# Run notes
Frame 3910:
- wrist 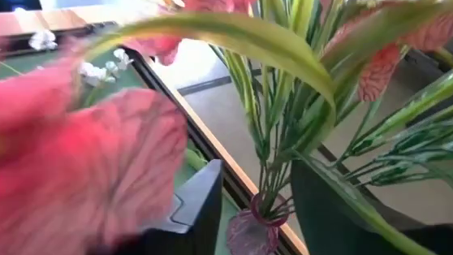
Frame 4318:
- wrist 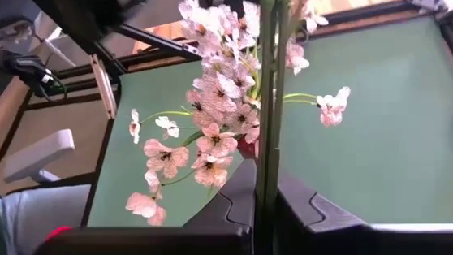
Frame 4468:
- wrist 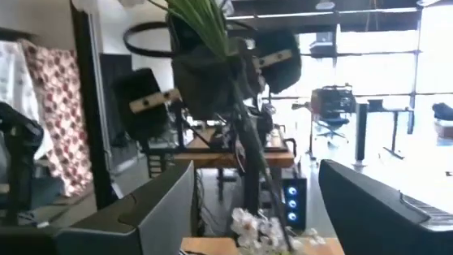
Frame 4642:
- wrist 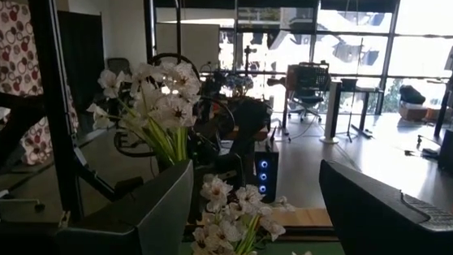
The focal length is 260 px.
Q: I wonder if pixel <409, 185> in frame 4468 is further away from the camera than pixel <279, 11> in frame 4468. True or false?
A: false
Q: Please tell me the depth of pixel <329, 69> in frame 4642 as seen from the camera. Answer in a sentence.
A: Pixel <329, 69> in frame 4642 sits about 4.31 metres away.
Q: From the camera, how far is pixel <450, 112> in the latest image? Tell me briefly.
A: 3.43 metres, roughly.
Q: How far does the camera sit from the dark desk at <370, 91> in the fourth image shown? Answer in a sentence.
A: Its depth is about 4.24 metres.
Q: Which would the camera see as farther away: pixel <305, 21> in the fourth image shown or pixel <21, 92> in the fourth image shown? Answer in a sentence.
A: It's pixel <305, 21> in the fourth image shown.
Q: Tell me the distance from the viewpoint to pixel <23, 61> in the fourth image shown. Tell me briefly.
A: Maybe 2.93 metres.
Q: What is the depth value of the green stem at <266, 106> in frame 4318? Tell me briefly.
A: Around 0.08 metres.
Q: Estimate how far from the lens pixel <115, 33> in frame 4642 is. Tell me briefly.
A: 4.26 metres.
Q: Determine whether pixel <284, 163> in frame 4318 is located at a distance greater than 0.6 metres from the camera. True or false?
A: false
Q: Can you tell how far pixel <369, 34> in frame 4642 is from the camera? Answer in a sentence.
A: I'd estimate 4.10 metres.
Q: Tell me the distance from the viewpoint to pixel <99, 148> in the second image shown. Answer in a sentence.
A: Pixel <99, 148> in the second image shown sits about 0.62 metres away.
